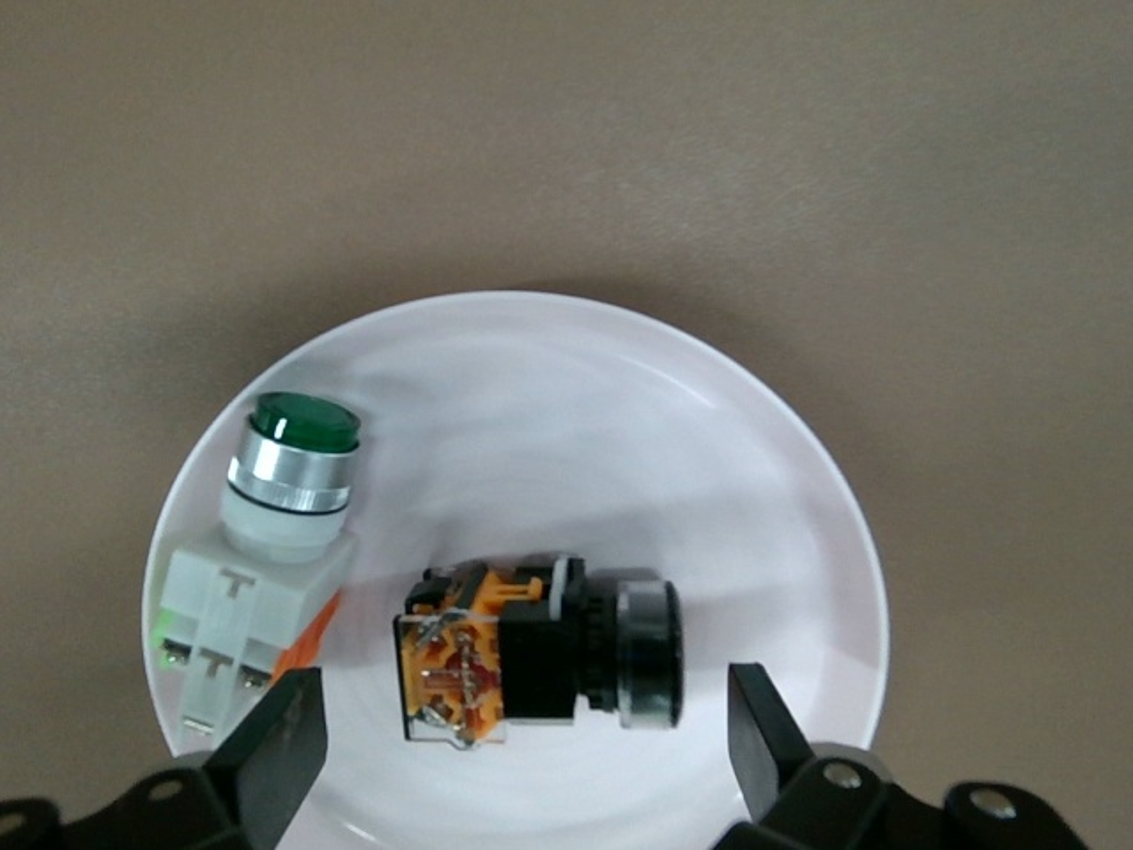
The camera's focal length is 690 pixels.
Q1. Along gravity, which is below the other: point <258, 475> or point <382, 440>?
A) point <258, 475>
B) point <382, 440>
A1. B)

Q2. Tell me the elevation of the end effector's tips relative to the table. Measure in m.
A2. 0.024 meters

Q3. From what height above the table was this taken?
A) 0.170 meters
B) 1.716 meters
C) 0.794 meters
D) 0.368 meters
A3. A)

